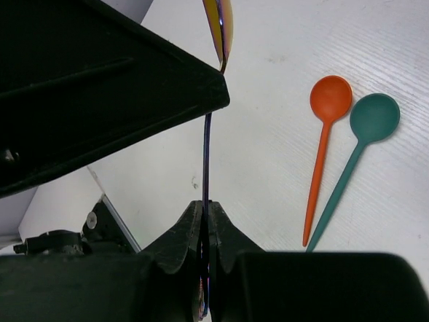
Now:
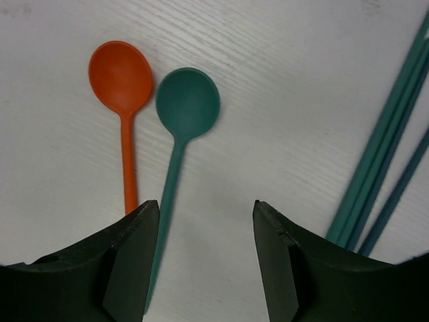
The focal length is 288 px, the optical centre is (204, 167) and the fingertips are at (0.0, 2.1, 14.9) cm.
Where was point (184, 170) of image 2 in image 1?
[361, 164]
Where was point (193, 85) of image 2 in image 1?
[380, 105]
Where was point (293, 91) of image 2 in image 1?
out of view
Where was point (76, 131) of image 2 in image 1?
[292, 128]
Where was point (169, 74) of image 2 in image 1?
[364, 97]
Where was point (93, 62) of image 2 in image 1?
[315, 87]
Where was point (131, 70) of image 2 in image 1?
[338, 93]
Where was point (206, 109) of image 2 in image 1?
[387, 122]
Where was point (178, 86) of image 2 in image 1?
[369, 105]
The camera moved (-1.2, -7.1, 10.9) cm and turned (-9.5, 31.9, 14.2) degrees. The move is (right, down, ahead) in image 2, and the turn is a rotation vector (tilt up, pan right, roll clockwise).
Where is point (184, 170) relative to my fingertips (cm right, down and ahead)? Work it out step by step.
In image 1: (361, 164)
Lens distortion: small
With the camera's turn undone = (361, 164) rotated by (9.5, -31.9, -14.2) degrees = (179, 102)
Parallax in y = 102 - 170 = -68 px
Pixels from centre = 102 - 167 = -65 px
Depth = (focal length * move down - pixels from centre * move ahead) / parallax = (288 * (-7.1) - (-65) * 10.9) / (-68) = (-2044.8 - (-708.5)) / (-68) = -1336.3 / (-68) = 19.7 cm
Right of the camera = (x - centre x) * depth / focal length = (184 - 204) * 19.7 / 288 = -1.4 cm
Down from the camera = (y - centre y) * depth / focal length = (170 - 167) * 19.7 / 288 = 0.2 cm
Offset = (right, down, depth) - fingertips = (-1.4, 0.2, 19.7) - (0.0, 2.1, 14.9) = (-1.4, -1.9, 4.8) cm
Between the fingers? no
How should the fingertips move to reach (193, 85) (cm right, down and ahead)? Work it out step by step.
In image 1: (380, 105)
Lens distortion: small
With the camera's turn undone = (380, 105) rotated by (9.5, -31.9, -14.2) degrees = (183, 45)
Parallax in y = 45 - 85 = -40 px
Pixels from centre = 45 - 167 = -122 px
Depth = (focal length * move down - pixels from centre * move ahead) / parallax = (288 * (-7.1) - (-122) * 10.9) / (-40) = (-2044.8 - (-1329.8)) / (-40) = -715 / (-40) = 17.9 cm
Right of the camera = (x - centre x) * depth / focal length = (193 - 204) * 17.9 / 288 = -0.7 cm
Down from the camera = (y - centre y) * depth / focal length = (85 - 167) * 17.9 / 288 = -5.1 cm
Offset = (right, down, depth) - fingertips = (-0.7, -5.1, 17.9) - (0.0, 2.1, 14.9) = (-0.7, -7.2, 3.0) cm
Between the fingers? no
